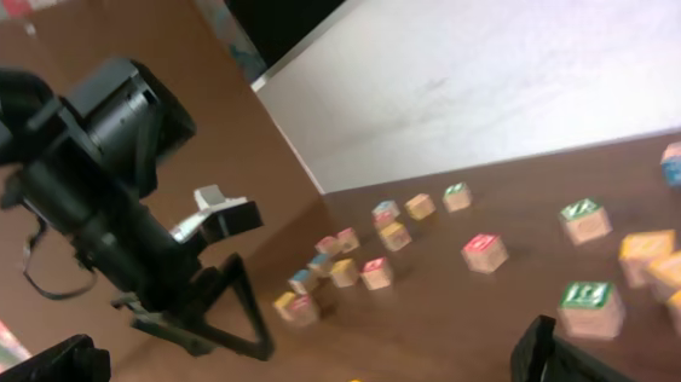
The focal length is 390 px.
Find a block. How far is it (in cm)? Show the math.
Pixel: (590, 308)
Opposite edges: (591, 282), (591, 337)
Size in pixels = 337 - 282 = 55 px
True size ~ 4.4 cm
Depth = focal length * true size / size in pixels = 390 * 4.4 / 55 = 31.2 cm
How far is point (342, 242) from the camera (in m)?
0.726
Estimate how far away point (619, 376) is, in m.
0.070
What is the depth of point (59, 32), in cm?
87.7
